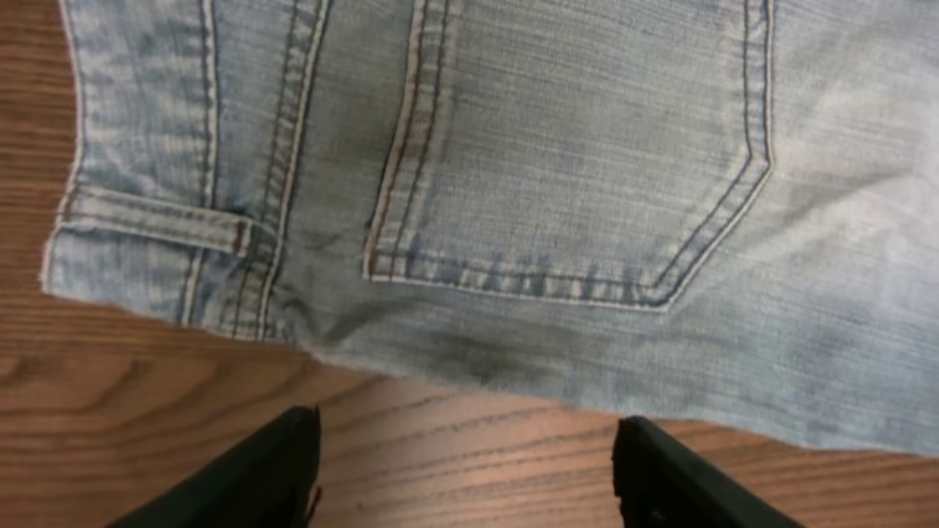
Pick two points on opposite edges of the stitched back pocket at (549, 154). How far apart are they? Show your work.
Real span ≈ 13.7 cm
Opposite edges: (391, 154), (769, 154)
Apparent span = 769 - 391 = 378 px
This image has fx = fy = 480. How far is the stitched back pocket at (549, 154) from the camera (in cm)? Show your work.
Depth = focal length × real span / apparent span = 480 × 13.7 / 378 = 17.4 cm
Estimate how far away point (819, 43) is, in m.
0.16
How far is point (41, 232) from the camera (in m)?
0.16
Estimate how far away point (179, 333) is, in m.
0.17
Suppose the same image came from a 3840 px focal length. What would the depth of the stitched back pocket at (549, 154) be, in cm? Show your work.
Depth = focal length × real span / apparent span = 3840 × 13.7 / 378 = 139.2 cm
